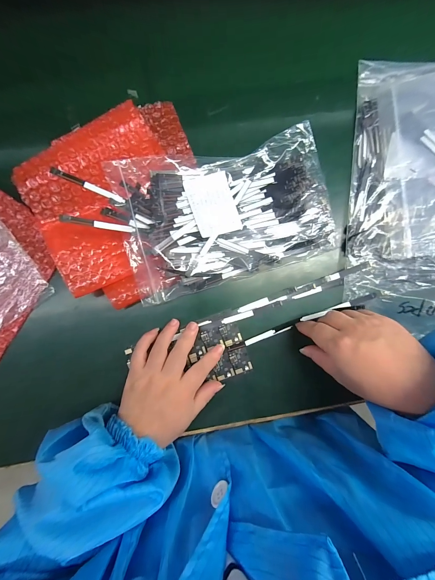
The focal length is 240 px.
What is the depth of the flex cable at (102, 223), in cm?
23.5
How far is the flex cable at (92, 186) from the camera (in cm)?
23.7
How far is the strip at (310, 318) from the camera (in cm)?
28.7
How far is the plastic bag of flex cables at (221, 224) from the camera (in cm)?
26.7
